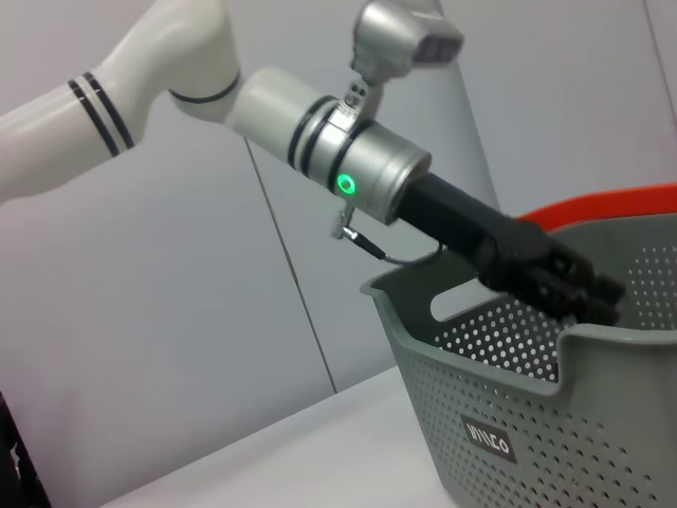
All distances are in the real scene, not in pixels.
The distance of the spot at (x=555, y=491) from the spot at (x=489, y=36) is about 61.4cm.
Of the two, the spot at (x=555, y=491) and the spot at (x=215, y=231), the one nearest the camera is the spot at (x=555, y=491).
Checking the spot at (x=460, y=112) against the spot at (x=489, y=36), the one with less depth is the spot at (x=489, y=36).
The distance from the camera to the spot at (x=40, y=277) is 81.8cm.
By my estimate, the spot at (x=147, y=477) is 87.1cm from the camera.
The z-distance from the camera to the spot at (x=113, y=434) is 85.7cm.
